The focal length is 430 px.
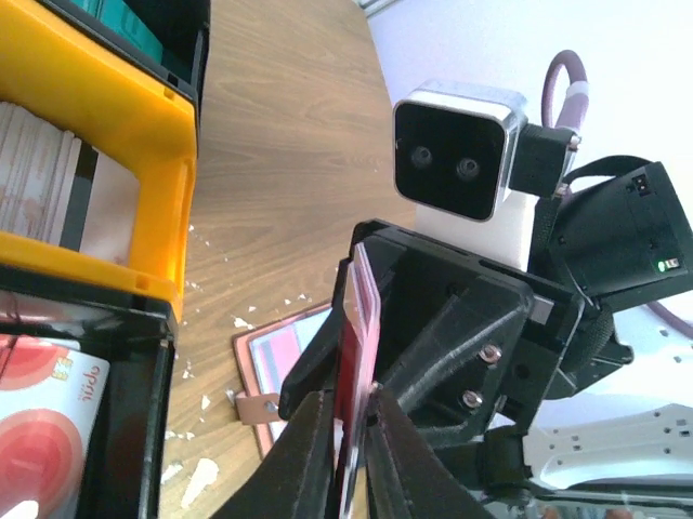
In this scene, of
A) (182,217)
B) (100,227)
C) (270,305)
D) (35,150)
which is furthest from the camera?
(270,305)

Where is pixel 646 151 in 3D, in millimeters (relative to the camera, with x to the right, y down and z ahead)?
(467, -174, 650)

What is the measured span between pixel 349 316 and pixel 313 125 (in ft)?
1.54

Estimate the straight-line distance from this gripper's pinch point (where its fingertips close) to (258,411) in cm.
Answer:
24.2

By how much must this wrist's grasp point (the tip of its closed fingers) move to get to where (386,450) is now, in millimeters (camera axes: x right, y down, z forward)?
(6, -5, -30)

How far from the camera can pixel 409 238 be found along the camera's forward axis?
0.18 meters

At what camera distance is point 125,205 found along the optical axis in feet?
0.91

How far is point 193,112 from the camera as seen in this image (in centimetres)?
25.3

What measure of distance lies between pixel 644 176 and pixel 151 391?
271mm

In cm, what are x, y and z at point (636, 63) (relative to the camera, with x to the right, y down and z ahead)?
(44.2, -30.5, 63.7)

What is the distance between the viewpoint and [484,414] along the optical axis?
0.16 m

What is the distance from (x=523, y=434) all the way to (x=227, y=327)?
1.311ft

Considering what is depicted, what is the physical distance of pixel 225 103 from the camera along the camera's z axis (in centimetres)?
39.6

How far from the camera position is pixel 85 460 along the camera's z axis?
0.23m

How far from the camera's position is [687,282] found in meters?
0.20

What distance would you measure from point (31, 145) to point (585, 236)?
0.956ft

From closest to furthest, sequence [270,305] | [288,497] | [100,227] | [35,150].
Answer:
[288,497] → [35,150] → [100,227] → [270,305]

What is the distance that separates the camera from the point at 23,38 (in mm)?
194

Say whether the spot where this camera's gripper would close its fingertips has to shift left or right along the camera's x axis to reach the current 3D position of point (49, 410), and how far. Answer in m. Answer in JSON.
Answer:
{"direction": "left", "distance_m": 0.152}

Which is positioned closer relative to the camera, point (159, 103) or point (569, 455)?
point (159, 103)

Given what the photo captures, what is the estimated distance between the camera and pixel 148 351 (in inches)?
9.46

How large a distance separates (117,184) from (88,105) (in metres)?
0.06

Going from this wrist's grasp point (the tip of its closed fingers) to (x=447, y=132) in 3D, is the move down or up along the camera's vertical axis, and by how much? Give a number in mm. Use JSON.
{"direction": "up", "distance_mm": 78}

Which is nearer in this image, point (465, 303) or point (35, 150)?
point (465, 303)

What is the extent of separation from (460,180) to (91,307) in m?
0.16

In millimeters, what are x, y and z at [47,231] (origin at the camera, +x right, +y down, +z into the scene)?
(-159, -17, 224)

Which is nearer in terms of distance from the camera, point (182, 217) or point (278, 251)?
point (182, 217)
